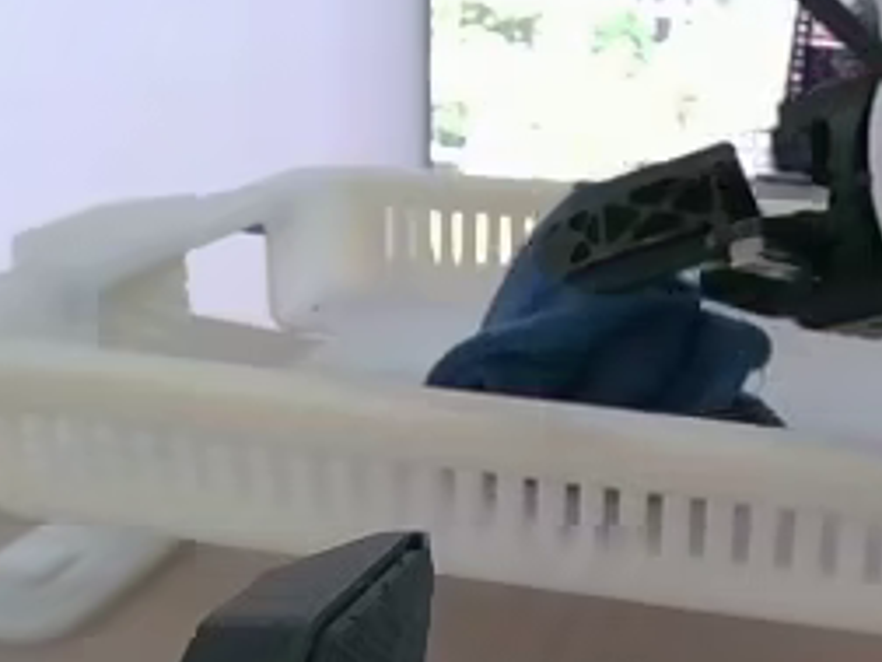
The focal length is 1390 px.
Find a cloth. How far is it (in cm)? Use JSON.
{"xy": [649, 348], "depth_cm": 34.8}
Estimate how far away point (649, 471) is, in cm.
29.0
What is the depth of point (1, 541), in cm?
45.0
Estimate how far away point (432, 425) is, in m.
0.30
